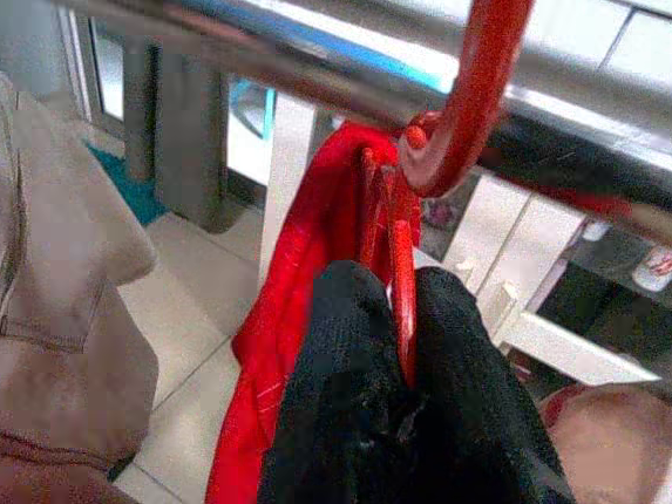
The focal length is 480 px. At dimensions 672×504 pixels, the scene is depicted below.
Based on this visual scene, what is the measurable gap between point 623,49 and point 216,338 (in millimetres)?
871

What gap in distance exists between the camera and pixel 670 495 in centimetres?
20.8

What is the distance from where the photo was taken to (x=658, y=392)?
0.215m

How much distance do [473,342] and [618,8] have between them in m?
0.426

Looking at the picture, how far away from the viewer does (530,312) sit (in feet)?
2.120

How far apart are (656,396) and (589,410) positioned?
3.2cm

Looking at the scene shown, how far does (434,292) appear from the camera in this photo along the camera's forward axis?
3.05 inches

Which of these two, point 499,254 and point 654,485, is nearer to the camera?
point 654,485

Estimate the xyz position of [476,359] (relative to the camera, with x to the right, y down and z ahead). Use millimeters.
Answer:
(20, 15, 65)

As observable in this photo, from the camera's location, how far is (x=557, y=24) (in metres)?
0.396

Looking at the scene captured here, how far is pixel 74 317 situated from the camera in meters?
0.349

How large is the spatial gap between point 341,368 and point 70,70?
158.7cm

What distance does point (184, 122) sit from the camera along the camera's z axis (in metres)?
0.992

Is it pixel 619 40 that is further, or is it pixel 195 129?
pixel 195 129

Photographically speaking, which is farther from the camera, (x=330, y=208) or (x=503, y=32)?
(x=330, y=208)

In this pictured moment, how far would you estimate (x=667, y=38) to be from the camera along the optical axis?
0.364 metres

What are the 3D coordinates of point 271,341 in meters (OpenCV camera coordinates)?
(-0.023, 0.032, 0.168)

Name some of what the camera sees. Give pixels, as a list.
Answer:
- red hanger (468, 90)
